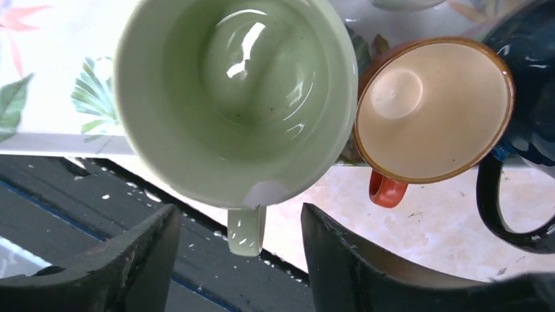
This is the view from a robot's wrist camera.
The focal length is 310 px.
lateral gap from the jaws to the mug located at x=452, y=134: Right 10 cm.
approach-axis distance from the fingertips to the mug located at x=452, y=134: 2 cm.
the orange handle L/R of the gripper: Right.
